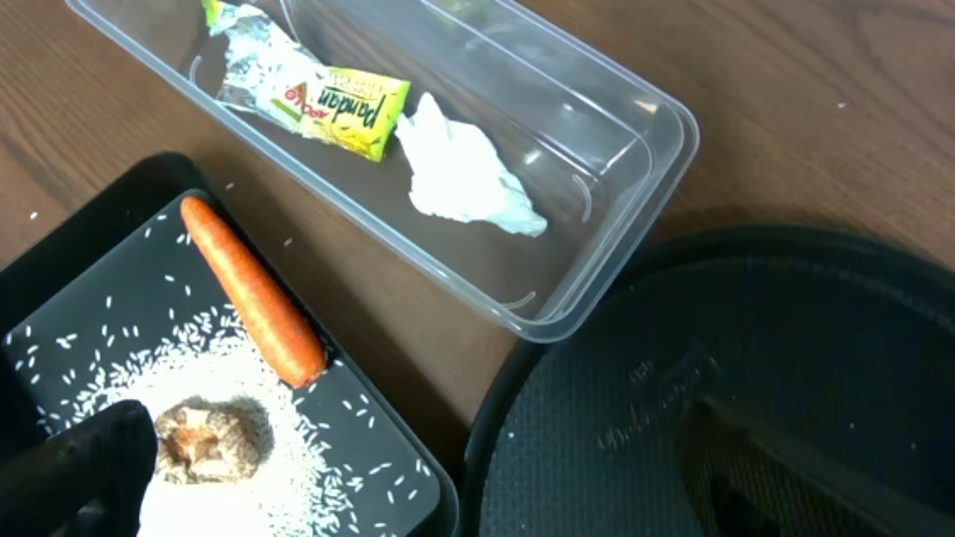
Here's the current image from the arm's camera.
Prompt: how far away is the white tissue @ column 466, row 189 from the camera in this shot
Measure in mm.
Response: Around 311 mm

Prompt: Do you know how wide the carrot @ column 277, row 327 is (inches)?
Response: Around 1.0 in

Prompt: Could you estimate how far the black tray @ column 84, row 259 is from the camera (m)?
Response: Around 0.340 m

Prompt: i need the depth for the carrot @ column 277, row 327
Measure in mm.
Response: Around 307 mm

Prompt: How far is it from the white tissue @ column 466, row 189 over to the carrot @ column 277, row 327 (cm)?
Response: Around 13.0 cm

